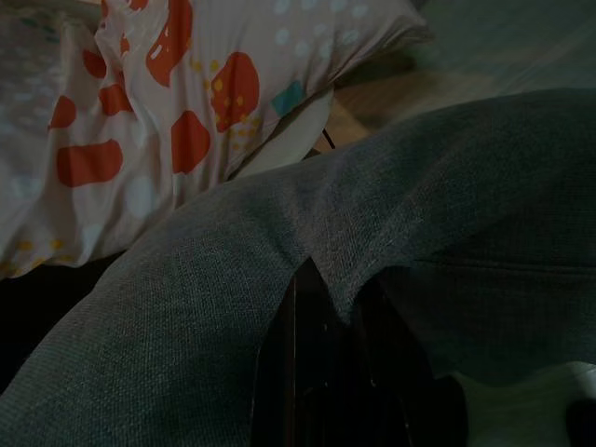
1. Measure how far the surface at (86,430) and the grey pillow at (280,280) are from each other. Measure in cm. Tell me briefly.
Best guess: 5.4 cm.
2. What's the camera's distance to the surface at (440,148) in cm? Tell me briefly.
Depth: 10.2 cm.
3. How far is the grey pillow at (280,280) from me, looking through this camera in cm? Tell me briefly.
Around 10.5 cm.
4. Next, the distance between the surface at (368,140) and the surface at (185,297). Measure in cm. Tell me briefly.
Close to 7.3 cm.
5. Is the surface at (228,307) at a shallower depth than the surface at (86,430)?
No.
